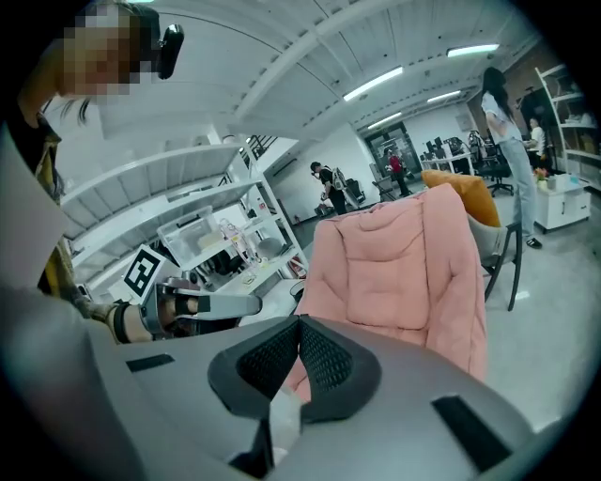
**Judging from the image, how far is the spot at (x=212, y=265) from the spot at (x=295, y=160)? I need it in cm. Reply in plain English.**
It's about 440.7 centimetres.

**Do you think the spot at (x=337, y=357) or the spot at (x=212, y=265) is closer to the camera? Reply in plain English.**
Looks like the spot at (x=337, y=357).

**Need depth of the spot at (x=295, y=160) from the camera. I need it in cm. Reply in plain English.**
463.2 centimetres from the camera.

